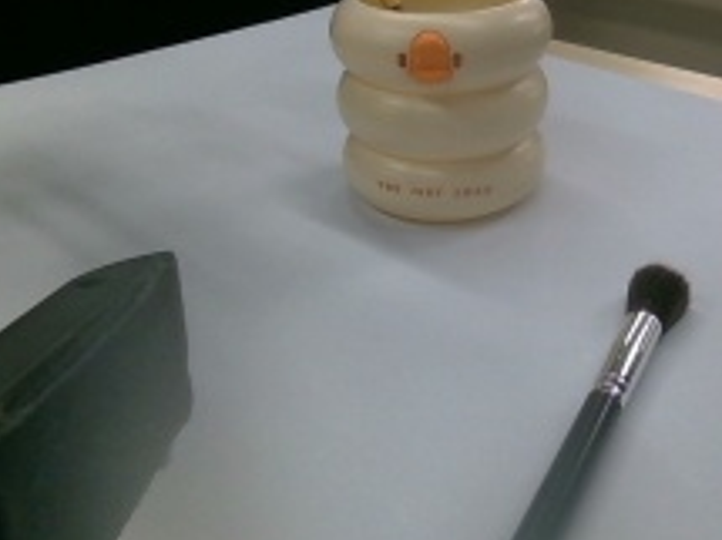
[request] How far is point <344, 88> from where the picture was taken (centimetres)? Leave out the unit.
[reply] 34.3
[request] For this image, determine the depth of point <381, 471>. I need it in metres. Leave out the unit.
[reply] 0.227
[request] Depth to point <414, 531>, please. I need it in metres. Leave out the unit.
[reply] 0.208
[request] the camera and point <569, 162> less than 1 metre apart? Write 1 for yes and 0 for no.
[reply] 1
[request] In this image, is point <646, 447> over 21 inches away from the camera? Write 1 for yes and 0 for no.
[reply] 0
